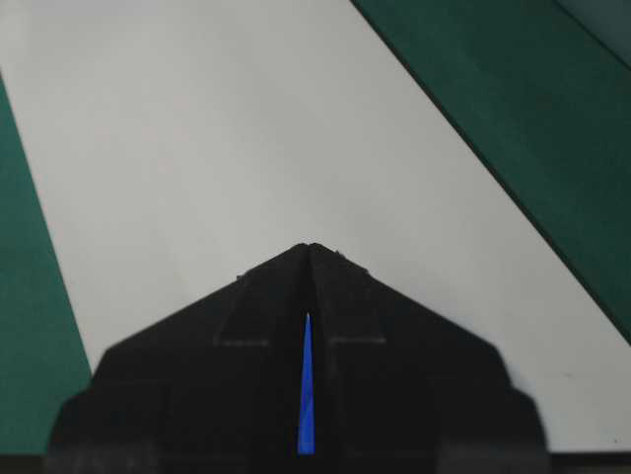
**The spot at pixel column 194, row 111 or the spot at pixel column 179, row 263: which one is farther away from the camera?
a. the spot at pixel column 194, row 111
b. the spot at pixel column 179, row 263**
a.

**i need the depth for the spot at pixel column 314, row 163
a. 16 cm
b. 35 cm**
b.

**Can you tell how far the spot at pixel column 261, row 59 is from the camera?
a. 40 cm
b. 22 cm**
a.

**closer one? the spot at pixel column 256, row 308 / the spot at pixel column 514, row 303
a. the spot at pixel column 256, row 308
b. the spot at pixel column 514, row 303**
a.

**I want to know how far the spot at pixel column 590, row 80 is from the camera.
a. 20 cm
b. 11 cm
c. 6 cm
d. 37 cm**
d.

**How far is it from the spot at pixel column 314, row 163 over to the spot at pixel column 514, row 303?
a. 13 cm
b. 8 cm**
a.

